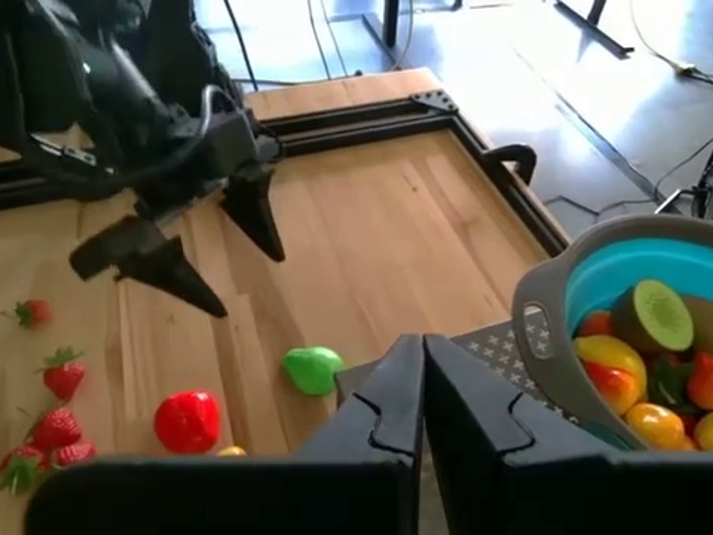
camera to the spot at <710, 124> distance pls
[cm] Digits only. 235
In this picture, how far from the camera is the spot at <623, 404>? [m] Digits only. 0.27
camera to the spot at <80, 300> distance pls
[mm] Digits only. 529
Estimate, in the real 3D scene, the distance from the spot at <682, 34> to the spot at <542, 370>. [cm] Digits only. 373
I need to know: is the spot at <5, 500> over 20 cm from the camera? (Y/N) Y.
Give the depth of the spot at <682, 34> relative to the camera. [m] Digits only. 2.97
